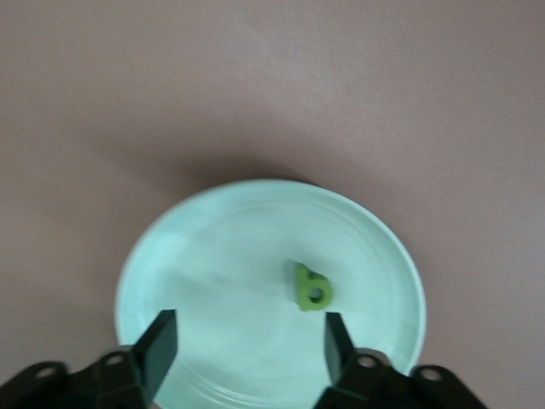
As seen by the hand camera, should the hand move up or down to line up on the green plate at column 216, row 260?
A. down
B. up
B
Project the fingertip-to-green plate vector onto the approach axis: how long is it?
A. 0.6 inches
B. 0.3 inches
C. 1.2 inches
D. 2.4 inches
D
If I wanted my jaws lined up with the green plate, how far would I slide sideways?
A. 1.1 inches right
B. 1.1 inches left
B
